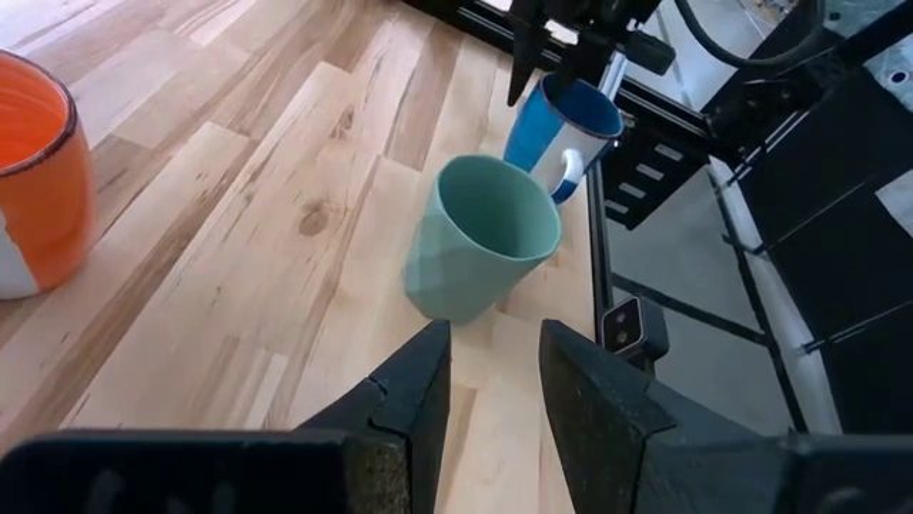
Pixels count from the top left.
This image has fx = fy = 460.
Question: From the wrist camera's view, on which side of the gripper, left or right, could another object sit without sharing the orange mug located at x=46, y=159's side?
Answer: Right.

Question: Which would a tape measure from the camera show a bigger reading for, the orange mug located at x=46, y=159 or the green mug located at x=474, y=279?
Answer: The green mug.

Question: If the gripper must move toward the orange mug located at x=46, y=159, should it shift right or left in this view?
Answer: Left.

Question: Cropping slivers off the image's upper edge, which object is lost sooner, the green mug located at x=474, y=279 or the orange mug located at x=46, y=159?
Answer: The orange mug.

